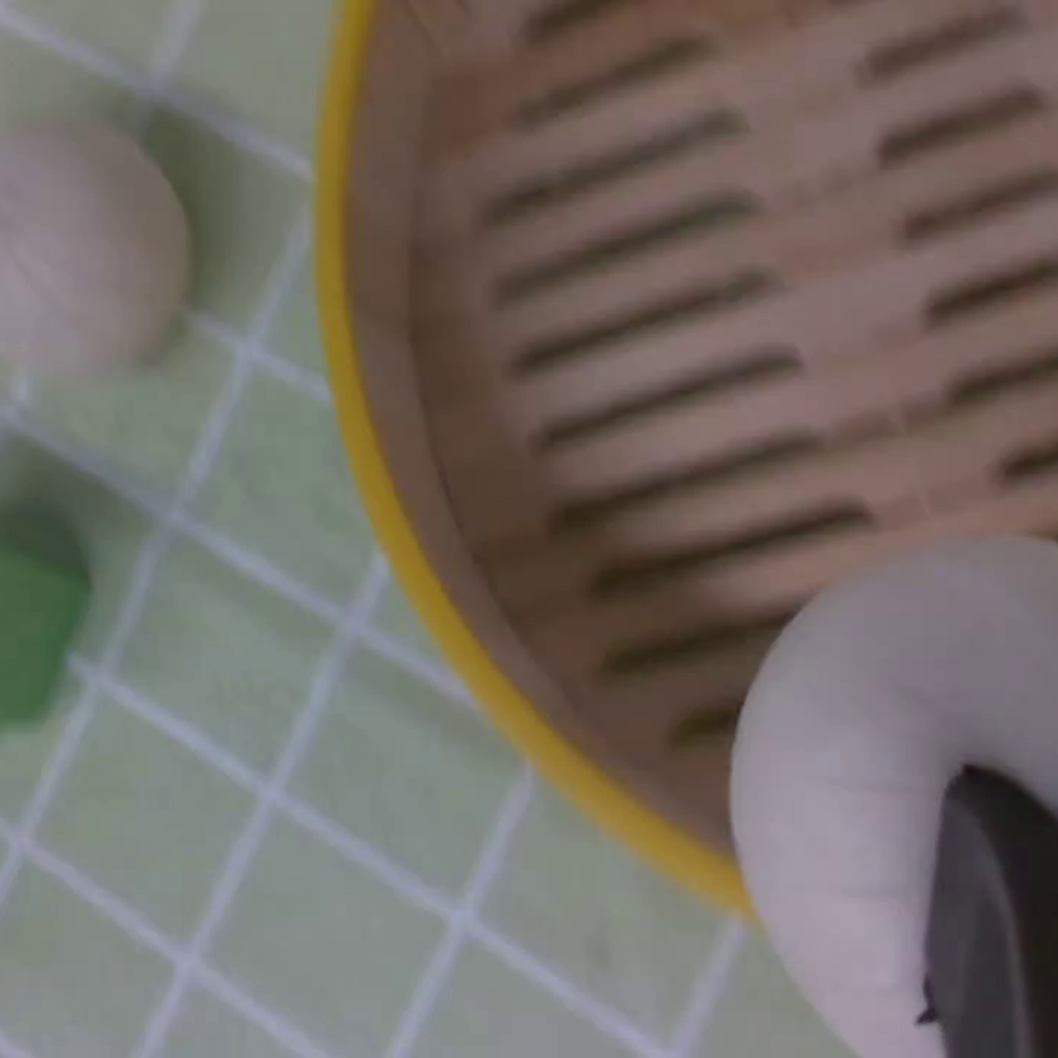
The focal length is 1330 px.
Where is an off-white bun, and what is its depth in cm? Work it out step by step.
Position in the image: (66, 222)
Opposite edges: (66, 121), (66, 373)
Size in the image = 373 - 121 = 252 px
True size ≈ 5.1 cm
Depth = focal length * true size / size in the image = 1330 * 5.1 / 252 = 26.9 cm
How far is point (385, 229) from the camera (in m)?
0.231
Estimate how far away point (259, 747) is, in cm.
28.6
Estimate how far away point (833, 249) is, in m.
0.232
